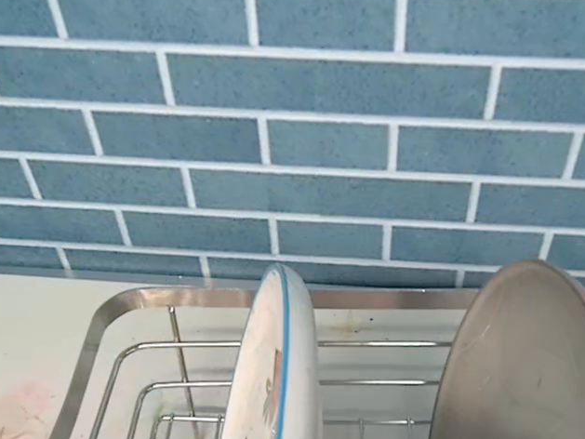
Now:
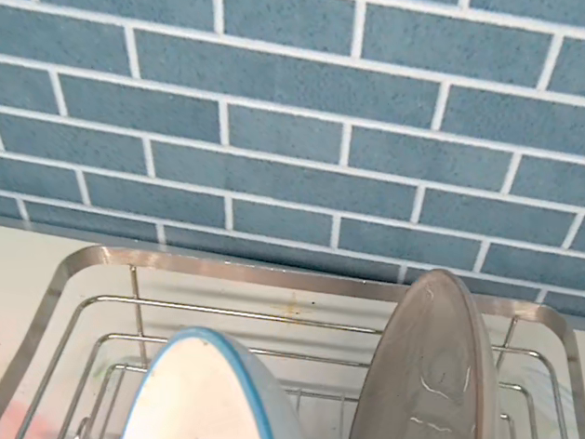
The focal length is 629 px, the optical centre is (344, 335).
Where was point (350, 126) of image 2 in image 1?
[396, 127]
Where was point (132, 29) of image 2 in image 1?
[164, 54]
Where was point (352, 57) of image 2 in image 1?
[396, 52]
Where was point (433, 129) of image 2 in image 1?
[486, 119]
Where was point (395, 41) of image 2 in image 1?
[440, 28]
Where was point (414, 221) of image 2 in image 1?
[470, 221]
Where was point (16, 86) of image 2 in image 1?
[50, 129]
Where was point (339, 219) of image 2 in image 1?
[390, 228]
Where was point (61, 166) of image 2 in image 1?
[100, 208]
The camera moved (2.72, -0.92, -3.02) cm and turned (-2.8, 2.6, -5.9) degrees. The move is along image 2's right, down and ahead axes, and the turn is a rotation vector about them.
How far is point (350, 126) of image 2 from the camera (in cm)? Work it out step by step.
In image 1: (396, 127)
Lens distortion: small, but non-square pixels can throw off triangulation
Depth ≈ 46.1 cm
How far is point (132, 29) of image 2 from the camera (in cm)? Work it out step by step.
In image 1: (164, 54)
Lens distortion: small, but non-square pixels can throw off triangulation
Depth ≈ 42.9 cm
